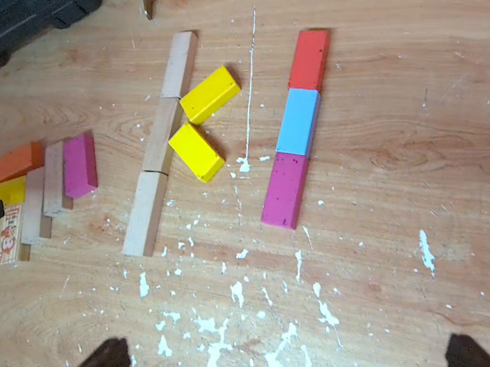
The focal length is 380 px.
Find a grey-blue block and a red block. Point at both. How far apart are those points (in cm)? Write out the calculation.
Grey-blue block: at (301, 108), depth ≈ 35.8 cm
Red block: at (309, 62), depth ≈ 37.2 cm
Offset in the image plane ≈ 4.3 cm
Depth offset = 37.2 − 35.8 = 1.4 cm
Total distance = √(offset in the image plane² + depth offset²) = √(4.3² + 1.4²) = 4.5 cm
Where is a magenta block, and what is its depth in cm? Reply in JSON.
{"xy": [290, 167], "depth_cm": 34.2}
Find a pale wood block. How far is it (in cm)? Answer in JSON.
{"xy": [138, 244], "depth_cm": 36.3}
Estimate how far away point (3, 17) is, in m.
0.493
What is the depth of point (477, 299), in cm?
27.9
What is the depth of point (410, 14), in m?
0.372
